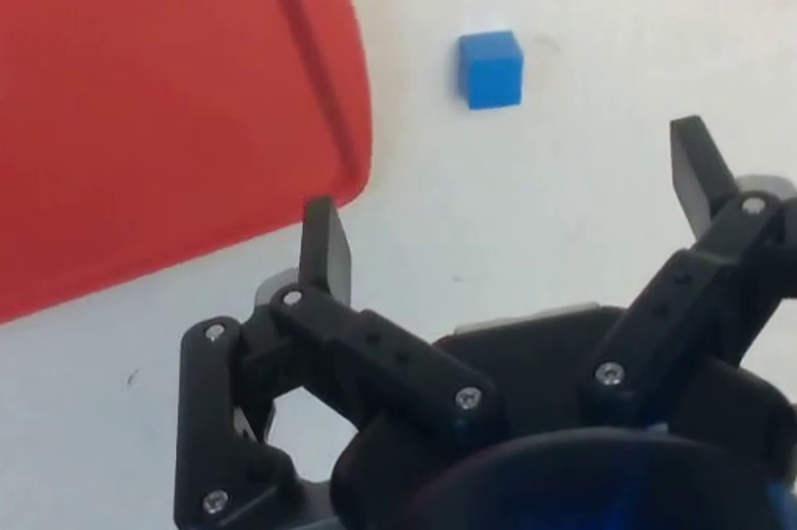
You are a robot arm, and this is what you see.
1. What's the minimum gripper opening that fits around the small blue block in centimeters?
3.4 centimeters
